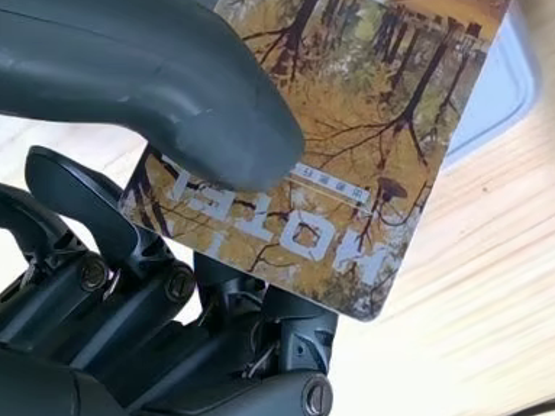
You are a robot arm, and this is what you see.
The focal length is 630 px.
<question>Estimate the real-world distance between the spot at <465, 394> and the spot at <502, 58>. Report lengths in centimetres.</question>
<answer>18.6</answer>
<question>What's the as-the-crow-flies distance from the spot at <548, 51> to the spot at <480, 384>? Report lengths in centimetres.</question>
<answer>17.7</answer>
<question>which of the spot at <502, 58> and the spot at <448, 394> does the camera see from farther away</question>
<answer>spot at <448, 394></answer>
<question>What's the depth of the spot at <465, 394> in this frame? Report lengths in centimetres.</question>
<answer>31.5</answer>
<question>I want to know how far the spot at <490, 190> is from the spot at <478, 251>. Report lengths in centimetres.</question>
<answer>3.1</answer>
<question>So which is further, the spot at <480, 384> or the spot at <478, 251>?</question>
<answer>spot at <480, 384></answer>
